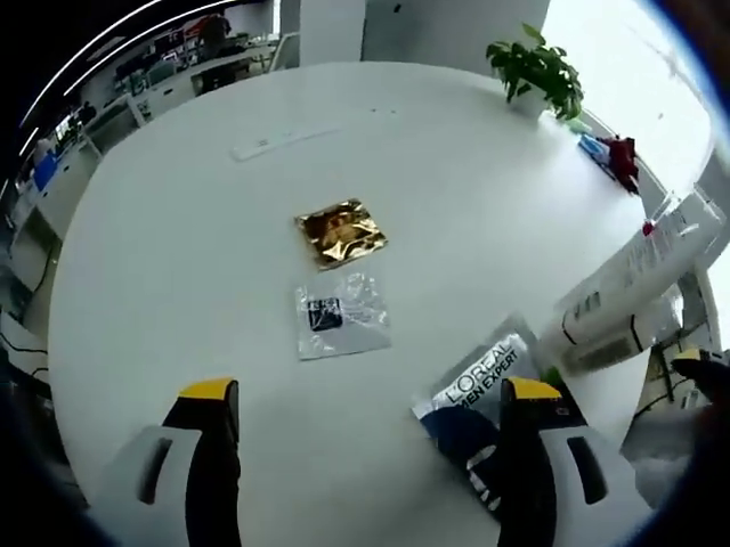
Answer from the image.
Measured from the camera, the round white table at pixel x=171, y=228 is 19.3 cm away.
The estimated width of the gold sachet is 5.9 cm.
A straight line from the gold sachet at pixel x=340, y=231 to the round white table would be 19.1 cm long.
